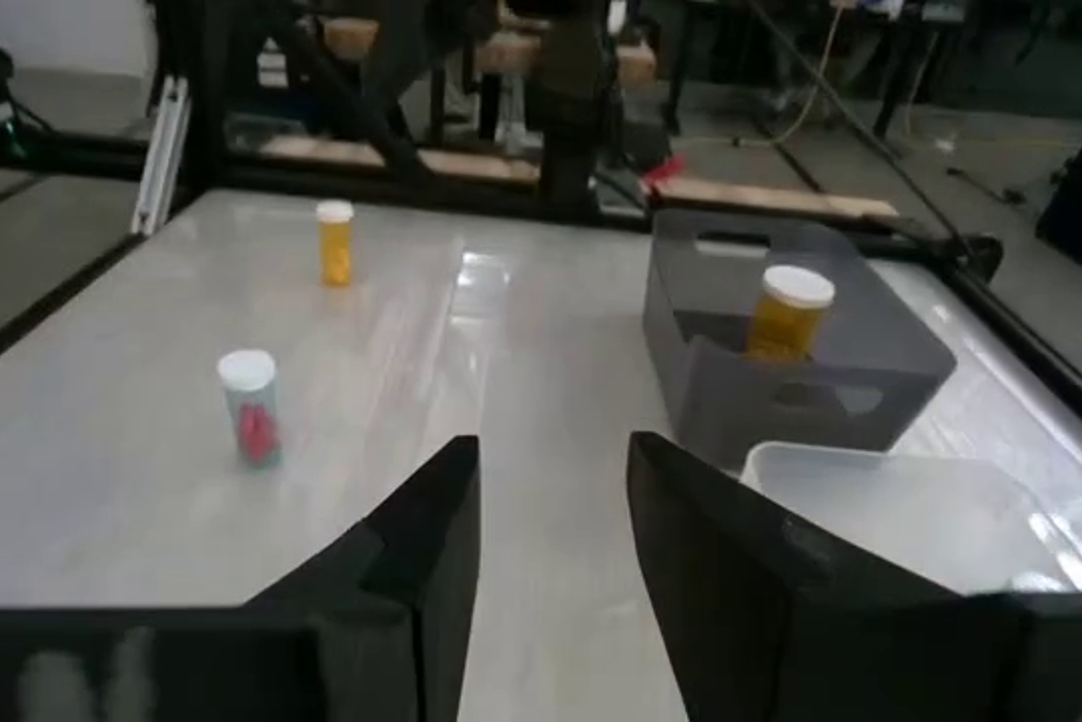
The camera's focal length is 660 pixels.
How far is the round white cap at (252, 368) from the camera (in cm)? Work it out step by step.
Real size ≈ 2.6 cm
Edge pixels: (221, 379), (274, 361)
Size in the image = √((274 − 221)² + (379 − 361)²) = 56 px
Depth = focal length × real size / size in the image = 660 × 2.6 / 56 = 30.6 cm
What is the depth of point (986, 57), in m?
3.627
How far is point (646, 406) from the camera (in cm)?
41.8
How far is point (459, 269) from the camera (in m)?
0.554
